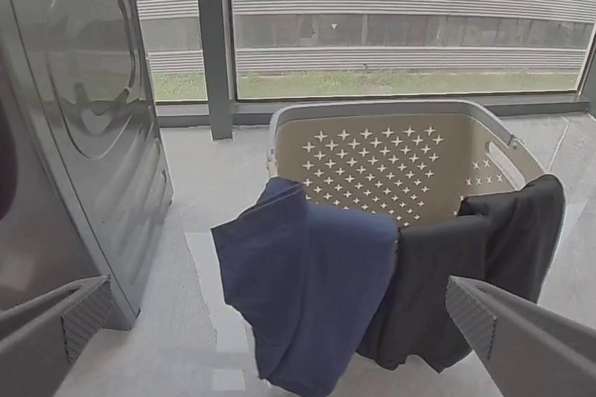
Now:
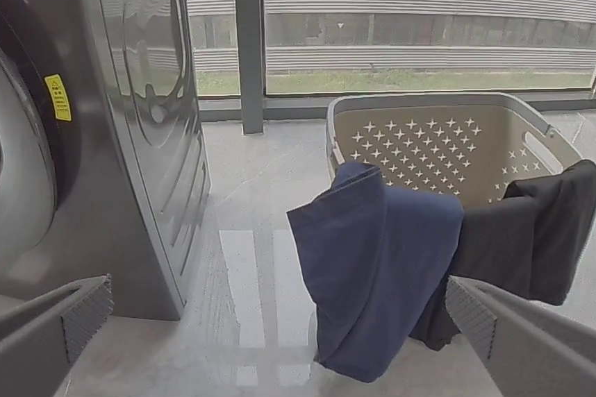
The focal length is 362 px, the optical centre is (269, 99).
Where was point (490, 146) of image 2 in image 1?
[454, 156]
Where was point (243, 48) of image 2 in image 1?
[209, 53]
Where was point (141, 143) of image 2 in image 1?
[72, 155]
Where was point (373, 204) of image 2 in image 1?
[294, 224]
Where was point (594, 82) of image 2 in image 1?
[580, 85]
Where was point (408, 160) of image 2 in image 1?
[364, 171]
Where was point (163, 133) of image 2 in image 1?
[105, 143]
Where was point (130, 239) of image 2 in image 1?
[70, 249]
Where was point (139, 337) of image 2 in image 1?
[93, 345]
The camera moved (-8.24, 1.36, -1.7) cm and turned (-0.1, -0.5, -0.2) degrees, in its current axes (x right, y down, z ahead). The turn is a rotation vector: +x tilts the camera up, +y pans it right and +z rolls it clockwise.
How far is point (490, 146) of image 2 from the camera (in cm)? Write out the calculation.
In image 1: (454, 156)
Lens distortion: too large to triangulate
Depth ≈ 63.5 cm
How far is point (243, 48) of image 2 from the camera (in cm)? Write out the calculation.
In image 1: (209, 53)
Lens distortion: small
With the camera's turn undone = (209, 53) rotated by (0.1, 0.5, 0.2) degrees = (212, 52)
Parallax in x = 212 − 243 = -31 px
Pixels from centre = 212 − 269 = -57 px
Depth = (focal length × move right − pixels from centre × move ahead) / parallax = (362 × (-8.24) − (-57) × (-1.7)) / (-31) = (-2982.88 − 96.9) / (-31) = -3079.78 / (-31) = 99.3 cm
